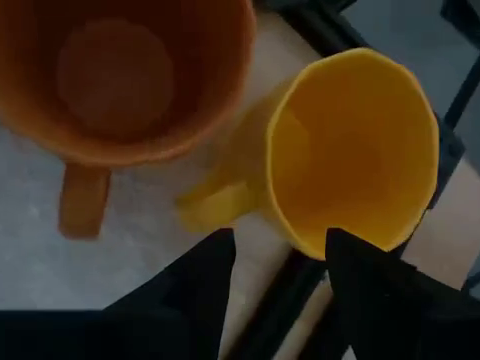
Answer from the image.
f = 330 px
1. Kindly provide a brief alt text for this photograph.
Two mugs viewed from above near a black gripper
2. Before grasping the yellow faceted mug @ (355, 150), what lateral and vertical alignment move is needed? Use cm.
5.6 centimeters to the right, 0.3 centimeters up.
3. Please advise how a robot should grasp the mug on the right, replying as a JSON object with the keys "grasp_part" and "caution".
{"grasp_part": "the rim or the handle", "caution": "Avoid bumping the neighbouring mug while closing the fingers."}
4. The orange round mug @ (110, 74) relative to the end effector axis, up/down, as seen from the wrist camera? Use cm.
4.9 centimeters up.
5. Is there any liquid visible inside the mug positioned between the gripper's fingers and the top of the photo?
No, it appears empty.
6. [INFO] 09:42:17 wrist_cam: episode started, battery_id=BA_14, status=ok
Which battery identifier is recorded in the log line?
BA_14
